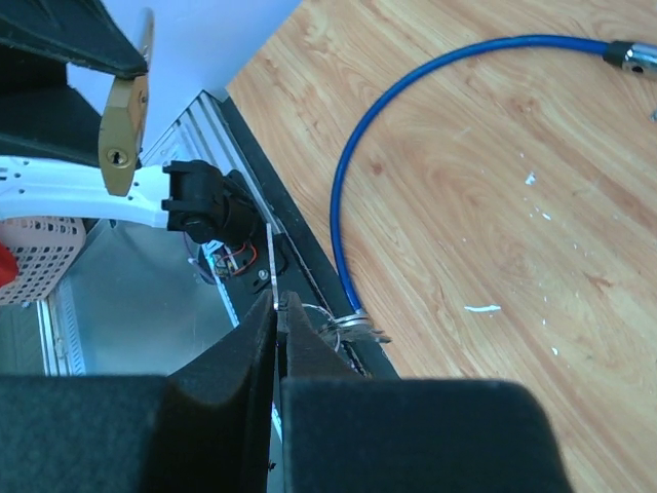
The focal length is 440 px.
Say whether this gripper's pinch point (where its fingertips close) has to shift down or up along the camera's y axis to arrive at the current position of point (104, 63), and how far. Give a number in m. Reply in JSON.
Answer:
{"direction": "up", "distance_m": 0.098}

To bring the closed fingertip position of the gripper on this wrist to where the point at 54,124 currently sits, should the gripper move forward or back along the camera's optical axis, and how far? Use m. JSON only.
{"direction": "forward", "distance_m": 0.080}

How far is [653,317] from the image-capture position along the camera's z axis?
373 mm

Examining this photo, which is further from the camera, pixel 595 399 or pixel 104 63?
pixel 595 399

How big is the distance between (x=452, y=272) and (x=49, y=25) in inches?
15.72

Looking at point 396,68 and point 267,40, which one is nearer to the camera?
point 396,68

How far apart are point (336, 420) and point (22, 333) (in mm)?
3246

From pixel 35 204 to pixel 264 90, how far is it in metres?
0.39

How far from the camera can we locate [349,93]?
23.71 inches

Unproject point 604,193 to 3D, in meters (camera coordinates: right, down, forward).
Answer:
(0.249, -0.048, 0.414)

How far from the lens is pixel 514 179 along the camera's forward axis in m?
0.46

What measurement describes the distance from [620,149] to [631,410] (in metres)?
0.23

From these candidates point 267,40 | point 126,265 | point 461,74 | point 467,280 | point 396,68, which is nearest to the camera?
point 467,280

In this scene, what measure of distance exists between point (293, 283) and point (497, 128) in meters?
0.30

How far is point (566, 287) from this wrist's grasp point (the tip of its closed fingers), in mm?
349

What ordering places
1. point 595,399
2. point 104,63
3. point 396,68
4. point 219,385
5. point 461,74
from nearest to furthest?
point 219,385, point 104,63, point 595,399, point 461,74, point 396,68

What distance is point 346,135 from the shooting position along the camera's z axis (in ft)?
1.93

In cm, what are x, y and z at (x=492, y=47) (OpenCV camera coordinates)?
(18.2, -22.3, 50.3)

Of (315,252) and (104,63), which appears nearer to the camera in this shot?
(104,63)

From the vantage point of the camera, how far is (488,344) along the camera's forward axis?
1.418 feet

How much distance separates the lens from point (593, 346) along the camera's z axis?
0.39 meters

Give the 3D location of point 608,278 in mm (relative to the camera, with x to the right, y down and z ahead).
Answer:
(241, 28, 396)

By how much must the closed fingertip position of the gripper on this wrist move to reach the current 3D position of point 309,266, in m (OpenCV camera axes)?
(-0.010, 0.007, 0.425)

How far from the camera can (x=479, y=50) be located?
0.51 m

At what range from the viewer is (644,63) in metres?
0.40

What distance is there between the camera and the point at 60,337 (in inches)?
32.92

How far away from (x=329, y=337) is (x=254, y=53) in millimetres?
529
